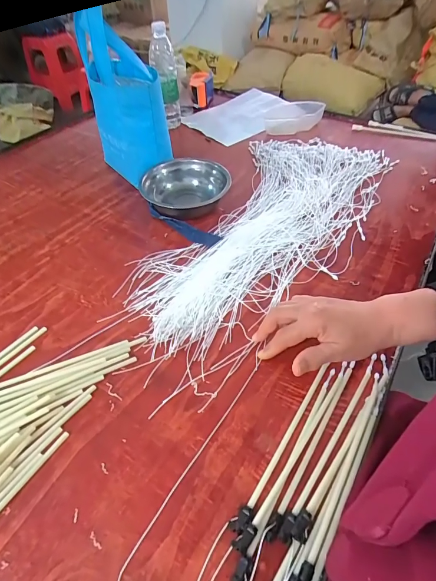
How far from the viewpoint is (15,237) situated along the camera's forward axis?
57.7 cm

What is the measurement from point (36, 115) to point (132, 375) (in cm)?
237.3

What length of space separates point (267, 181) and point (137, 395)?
47.5 cm

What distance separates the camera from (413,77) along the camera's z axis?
196.2 centimetres

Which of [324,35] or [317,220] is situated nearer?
[317,220]

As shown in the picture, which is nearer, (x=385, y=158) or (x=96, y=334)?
(x=96, y=334)

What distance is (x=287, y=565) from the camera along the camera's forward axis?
274 mm

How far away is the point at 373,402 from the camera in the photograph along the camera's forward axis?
0.366 meters

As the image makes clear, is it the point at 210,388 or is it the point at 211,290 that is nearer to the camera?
the point at 210,388

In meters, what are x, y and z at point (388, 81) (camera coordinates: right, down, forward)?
(1.029, -1.260, 2.001)

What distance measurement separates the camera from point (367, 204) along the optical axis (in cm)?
61.5

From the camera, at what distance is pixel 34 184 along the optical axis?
2.239 feet

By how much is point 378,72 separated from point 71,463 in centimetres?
263.6

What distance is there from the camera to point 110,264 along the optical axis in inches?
20.75

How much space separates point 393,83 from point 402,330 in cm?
229.6

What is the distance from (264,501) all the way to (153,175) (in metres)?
0.534

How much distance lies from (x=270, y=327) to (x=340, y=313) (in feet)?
0.278

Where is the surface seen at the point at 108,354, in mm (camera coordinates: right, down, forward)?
(-135, 79, 410)

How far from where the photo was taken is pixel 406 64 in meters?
2.063

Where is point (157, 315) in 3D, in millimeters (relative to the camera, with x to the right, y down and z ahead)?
(-81, 33, 444)

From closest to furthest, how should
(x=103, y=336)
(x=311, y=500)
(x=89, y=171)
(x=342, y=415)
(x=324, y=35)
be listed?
(x=311, y=500) → (x=342, y=415) → (x=103, y=336) → (x=89, y=171) → (x=324, y=35)

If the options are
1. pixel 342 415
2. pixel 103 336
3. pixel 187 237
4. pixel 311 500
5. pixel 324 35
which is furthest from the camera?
pixel 324 35

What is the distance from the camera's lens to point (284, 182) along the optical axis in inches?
25.58
